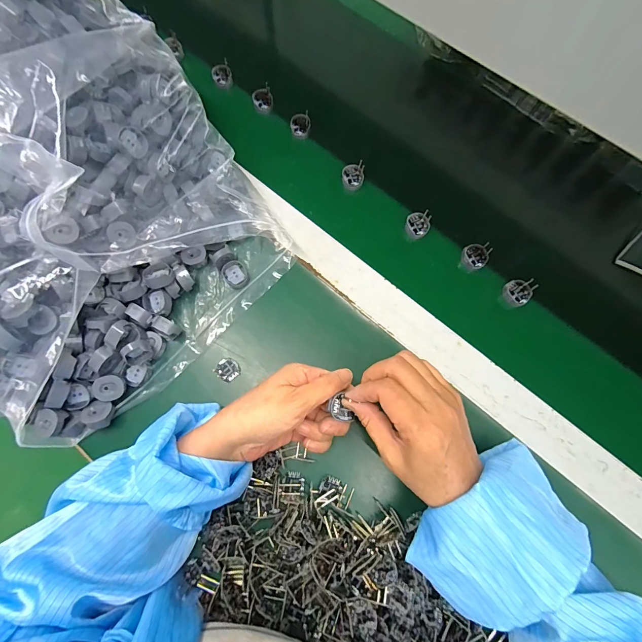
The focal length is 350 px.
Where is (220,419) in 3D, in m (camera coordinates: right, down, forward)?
(-0.083, 0.081, 0.293)

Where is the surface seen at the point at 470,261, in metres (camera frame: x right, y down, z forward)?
(0.174, -0.069, 0.414)

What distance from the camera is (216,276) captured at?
40.4cm

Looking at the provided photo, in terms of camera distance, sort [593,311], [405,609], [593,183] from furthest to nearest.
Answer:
[593,311] → [593,183] → [405,609]

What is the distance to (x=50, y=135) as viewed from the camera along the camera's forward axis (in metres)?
0.29

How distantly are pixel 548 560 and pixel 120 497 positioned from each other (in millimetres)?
315

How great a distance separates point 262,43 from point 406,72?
0.44 m

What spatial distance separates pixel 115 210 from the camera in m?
0.34

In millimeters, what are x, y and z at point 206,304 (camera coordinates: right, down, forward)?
(-128, -18, 396)

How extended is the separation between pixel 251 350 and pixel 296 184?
223 mm

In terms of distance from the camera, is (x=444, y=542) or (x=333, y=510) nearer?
(x=444, y=542)

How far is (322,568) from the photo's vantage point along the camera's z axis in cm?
32.1

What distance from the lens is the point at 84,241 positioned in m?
0.34

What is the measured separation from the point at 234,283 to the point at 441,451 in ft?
0.89

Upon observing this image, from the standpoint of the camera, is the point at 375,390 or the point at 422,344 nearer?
the point at 375,390

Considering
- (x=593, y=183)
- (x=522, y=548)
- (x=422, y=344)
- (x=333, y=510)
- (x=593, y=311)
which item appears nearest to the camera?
(x=522, y=548)

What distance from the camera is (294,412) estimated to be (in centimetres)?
29.0

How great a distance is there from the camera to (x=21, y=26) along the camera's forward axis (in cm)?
31.8

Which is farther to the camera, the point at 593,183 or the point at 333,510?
the point at 593,183

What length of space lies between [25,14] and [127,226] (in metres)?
0.20

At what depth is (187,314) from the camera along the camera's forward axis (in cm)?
39.2

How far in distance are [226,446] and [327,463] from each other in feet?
0.39

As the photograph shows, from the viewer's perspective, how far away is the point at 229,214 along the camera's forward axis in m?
0.40
